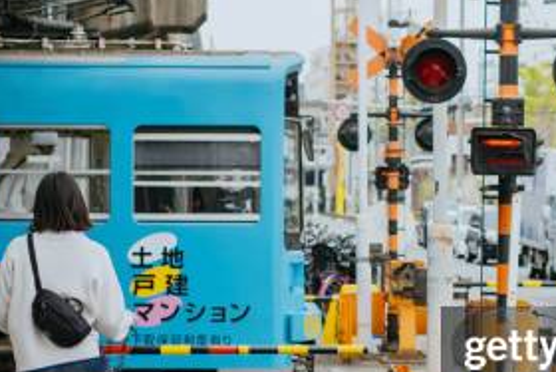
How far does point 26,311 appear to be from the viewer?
760 centimetres

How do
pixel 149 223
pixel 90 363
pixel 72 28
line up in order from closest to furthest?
pixel 90 363 → pixel 149 223 → pixel 72 28

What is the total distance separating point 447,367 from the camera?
38.0ft

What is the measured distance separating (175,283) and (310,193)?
45.0 meters

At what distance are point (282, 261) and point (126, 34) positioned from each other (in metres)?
12.4

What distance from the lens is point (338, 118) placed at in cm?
4044

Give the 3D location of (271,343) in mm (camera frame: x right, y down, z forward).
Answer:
(-66, 1478, 15961)

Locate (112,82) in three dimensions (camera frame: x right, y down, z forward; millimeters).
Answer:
(-1533, -955, 15790)

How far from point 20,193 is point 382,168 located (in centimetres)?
693

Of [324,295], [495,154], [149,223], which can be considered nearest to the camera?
[495,154]

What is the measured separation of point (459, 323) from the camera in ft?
37.3

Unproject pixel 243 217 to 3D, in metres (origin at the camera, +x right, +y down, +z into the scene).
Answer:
(-0.32, 0.30, 15.86)

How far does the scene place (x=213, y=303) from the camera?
1580 cm

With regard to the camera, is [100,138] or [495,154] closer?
[495,154]

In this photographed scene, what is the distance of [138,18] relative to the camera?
26.1 meters

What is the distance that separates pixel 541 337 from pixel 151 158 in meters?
5.57

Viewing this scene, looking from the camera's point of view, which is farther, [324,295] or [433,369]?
[324,295]

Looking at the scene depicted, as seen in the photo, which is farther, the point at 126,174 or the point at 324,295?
the point at 324,295

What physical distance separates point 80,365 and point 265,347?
23.9ft

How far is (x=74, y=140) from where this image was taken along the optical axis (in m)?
15.8

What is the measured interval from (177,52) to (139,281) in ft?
7.18

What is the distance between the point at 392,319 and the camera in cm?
1956

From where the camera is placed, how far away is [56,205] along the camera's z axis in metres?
7.70
